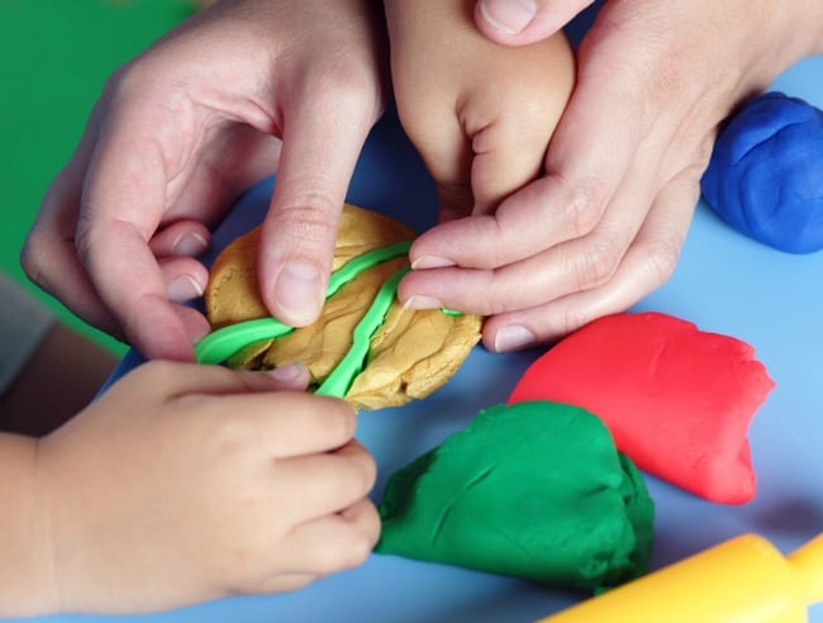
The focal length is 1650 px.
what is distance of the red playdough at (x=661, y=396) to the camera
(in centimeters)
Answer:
Somewhere near 40.0cm.
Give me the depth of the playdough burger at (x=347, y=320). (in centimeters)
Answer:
Looks like 42.8cm.
